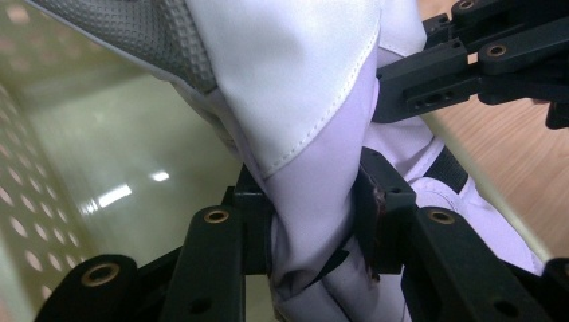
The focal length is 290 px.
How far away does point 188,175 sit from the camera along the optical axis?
0.673 ft

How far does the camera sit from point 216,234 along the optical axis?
0.066m

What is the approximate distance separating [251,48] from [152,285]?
2.19 inches

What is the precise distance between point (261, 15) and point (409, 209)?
5.9 cm

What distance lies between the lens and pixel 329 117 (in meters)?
0.070

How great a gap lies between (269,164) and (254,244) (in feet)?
0.081

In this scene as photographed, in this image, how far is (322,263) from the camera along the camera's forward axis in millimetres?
88

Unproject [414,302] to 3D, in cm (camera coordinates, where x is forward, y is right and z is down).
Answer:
(7.0, 3.1, 3.4)

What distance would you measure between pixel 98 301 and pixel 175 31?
0.183 feet

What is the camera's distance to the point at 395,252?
7.9 centimetres

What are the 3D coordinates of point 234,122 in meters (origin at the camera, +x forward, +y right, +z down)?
(0.076, -0.013, -0.010)

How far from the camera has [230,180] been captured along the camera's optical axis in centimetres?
21.2

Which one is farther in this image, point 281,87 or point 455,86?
point 455,86

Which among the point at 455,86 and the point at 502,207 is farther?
the point at 502,207

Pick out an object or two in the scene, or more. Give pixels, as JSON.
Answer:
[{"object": "green basket wall", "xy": [38, 212]}]

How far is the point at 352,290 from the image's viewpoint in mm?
85

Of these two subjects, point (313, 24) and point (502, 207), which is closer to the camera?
point (313, 24)

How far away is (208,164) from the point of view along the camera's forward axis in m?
0.212
